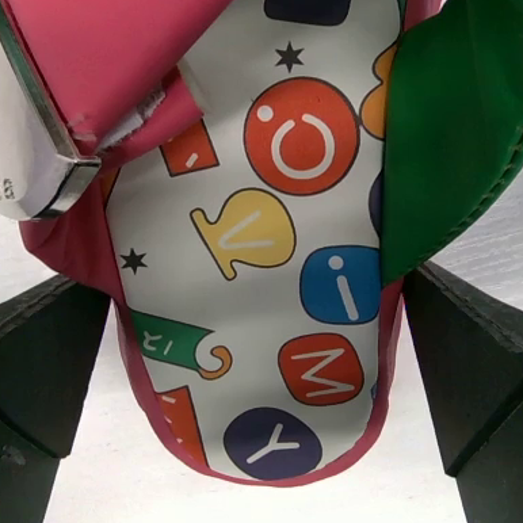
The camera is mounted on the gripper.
**Question:** How much distance separates the camera from the white lettered footbed located at column 286, row 218? No need to be exact. Say it as you would aloud.
**Answer:** twelve centimetres

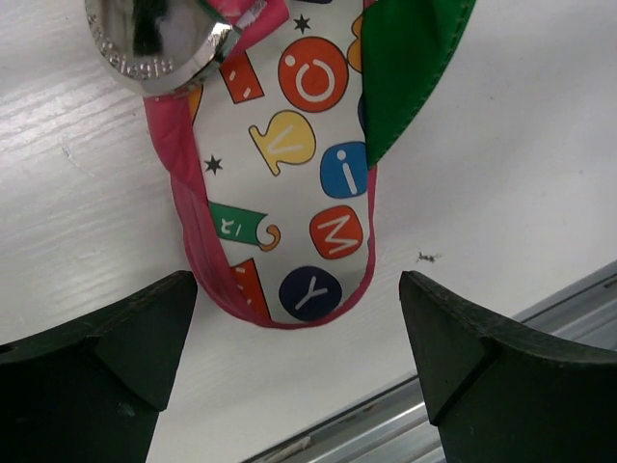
**Question:** How much distance separates the camera from the lettered white footbed located at column 308, row 194? No need to be exact. Say it as you would aloud.
**Answer:** fifteen centimetres

